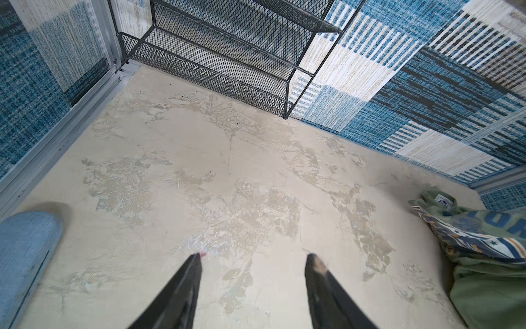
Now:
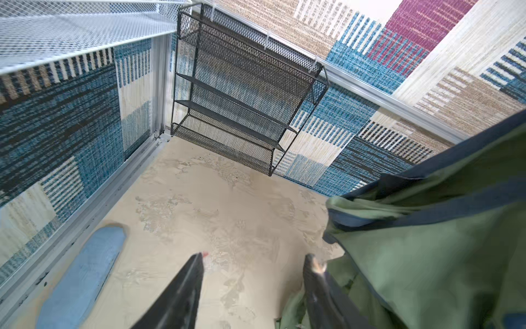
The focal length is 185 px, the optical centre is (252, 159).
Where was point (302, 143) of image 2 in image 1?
[333, 66]
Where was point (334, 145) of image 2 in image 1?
[384, 67]
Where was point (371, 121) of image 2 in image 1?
[464, 13]
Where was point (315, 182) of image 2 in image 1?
[345, 126]
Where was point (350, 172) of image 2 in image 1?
[398, 109]
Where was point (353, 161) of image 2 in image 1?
[407, 91]
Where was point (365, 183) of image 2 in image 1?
[416, 124]
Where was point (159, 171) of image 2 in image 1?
[119, 118]
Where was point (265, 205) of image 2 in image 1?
[279, 160]
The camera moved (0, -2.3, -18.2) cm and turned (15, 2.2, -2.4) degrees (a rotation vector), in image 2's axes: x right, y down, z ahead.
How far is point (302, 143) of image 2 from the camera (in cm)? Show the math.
Same point in image 1: (333, 66)
Lens distortion: small, but non-square pixels can throw off triangulation
Depth ≈ 66.1 cm
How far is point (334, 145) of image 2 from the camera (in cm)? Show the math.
Same point in image 1: (384, 67)
Lens distortion: small, but non-square pixels can throw off triangulation
Depth ≈ 64.8 cm
